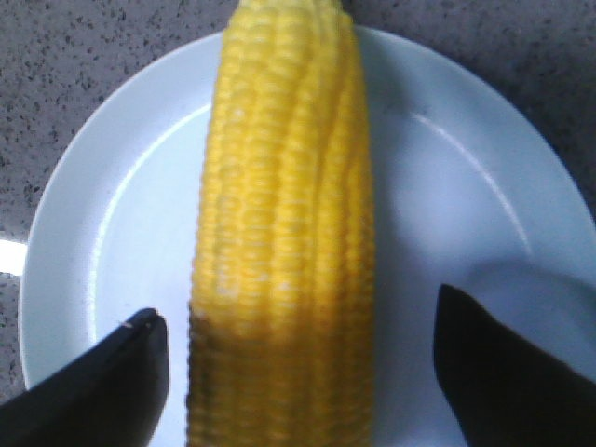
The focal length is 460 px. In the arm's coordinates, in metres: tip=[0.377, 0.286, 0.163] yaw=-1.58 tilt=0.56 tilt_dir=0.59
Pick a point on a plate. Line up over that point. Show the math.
Plate: pixel (475, 193)
Where the gripper would land: (306, 338)
Offset right in the picture ≈ 0.042 m
Offset up in the picture ≈ 0.037 m
Picture right, in the arm's axes = (cos(yaw), sin(yaw)) = (cos(-1.58), sin(-1.58)) = (-0.009, -1.000)
Picture up, in the arm's axes = (-sin(yaw), cos(yaw)) = (1.000, -0.009)
Move = offset right × picture right + offset up × picture up = 0.042 × (-0.009, -1.000) + 0.037 × (1.000, -0.009) = (0.037, -0.042) m
Target = tip + move = (0.377, 0.286) + (0.037, -0.042) = (0.414, 0.244) m
Length of the move = √(0.037² + (-0.042)²) = 0.056 m
Lined up already (within 0.02 m)? 0.056 ≥ 0.02, so no
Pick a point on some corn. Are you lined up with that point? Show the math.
Corn: pixel (282, 300)
Where the gripper would land: (306, 338)
Offset right in the picture ≈ 0.000 m
Offset up in the picture ≈ 0.011 m
Picture right, in the arm's axes = (cos(yaw), sin(yaw)) = (cos(-1.58), sin(-1.58)) = (-0.009, -1.000)
Picture up, in the arm's axes = (-sin(yaw), cos(yaw)) = (1.000, -0.009)
Move = offset right × picture right + offset up × picture up = 0.000 × (-0.009, -1.000) + 0.011 × (1.000, -0.009) = (0.011, 0.000) m
Target = tip + move = (0.377, 0.286) + (0.011, 0.000) = (0.388, 0.286) m
Length of the move = √(0.011² + 0.000²) = 0.011 m
Lined up (within 0.02 m)? 0.011 < 0.02, so yes
